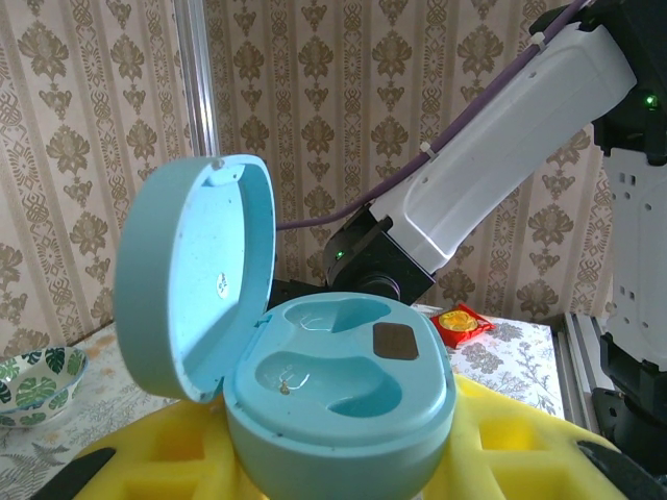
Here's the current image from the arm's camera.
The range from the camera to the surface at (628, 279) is 340 millimetres.
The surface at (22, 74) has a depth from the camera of 544 millimetres.
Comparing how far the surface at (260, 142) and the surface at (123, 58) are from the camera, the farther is the surface at (260, 142).
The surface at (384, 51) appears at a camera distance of 684 millimetres.
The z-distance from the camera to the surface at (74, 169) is 626 millimetres.
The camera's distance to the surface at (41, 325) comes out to 606 millimetres.
